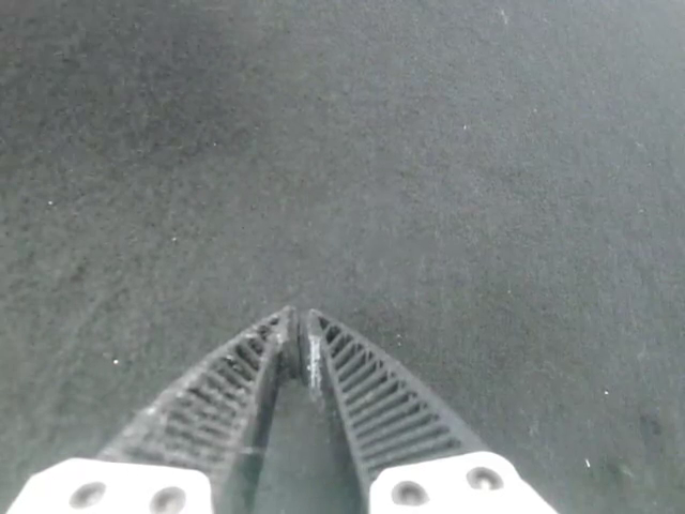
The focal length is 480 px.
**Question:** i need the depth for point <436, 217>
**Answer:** About 207 mm.

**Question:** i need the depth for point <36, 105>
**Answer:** About 179 mm.

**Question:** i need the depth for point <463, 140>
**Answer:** About 228 mm.

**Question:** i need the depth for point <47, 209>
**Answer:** About 166 mm.

